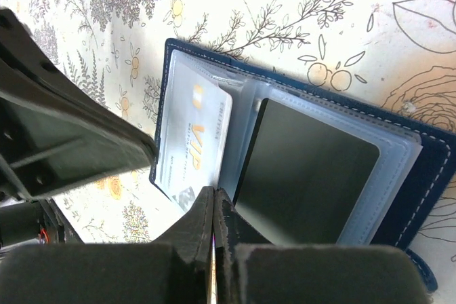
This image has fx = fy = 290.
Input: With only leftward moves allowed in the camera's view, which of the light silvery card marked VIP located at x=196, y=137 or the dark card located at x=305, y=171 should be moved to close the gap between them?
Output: the dark card
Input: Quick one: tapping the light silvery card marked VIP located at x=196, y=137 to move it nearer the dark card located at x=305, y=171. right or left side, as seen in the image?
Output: left
